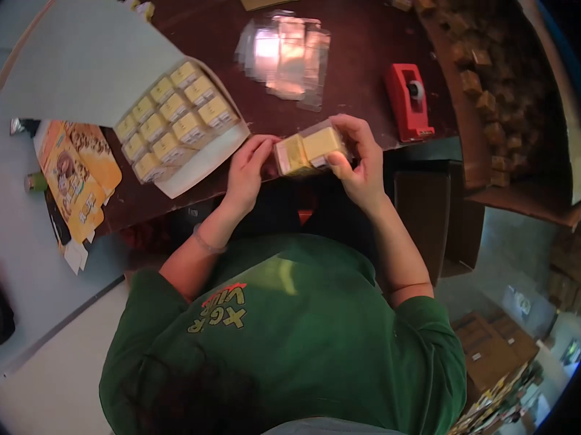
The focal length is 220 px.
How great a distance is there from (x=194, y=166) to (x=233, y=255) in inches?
8.01

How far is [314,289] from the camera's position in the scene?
0.265m

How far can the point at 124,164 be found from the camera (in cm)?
41.1

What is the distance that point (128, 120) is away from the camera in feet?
1.020

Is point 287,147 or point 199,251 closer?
point 287,147

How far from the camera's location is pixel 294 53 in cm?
35.3

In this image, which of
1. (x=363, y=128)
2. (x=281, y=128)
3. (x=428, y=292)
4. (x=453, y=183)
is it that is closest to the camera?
(x=363, y=128)

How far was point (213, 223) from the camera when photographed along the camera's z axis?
335mm

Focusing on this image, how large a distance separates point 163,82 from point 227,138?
0.596 feet

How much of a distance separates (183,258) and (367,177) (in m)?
0.308

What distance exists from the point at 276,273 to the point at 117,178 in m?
0.453

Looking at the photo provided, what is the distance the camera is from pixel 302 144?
27.3 centimetres

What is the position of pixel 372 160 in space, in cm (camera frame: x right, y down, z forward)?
(10.3, -7.1, 26.0)

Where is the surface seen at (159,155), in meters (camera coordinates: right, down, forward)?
(-0.226, -0.109, 0.330)

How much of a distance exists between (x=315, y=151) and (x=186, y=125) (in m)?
0.223

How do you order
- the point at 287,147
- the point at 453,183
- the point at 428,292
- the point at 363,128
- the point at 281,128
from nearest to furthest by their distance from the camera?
the point at 363,128 < the point at 287,147 < the point at 428,292 < the point at 281,128 < the point at 453,183

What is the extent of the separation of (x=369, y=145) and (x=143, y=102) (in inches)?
15.37

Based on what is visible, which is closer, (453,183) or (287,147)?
(287,147)

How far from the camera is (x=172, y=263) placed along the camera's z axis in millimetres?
336

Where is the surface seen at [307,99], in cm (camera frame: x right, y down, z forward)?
(3.6, -22.4, 38.2)

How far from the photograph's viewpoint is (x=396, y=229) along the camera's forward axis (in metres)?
0.323

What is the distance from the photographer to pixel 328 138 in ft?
0.848
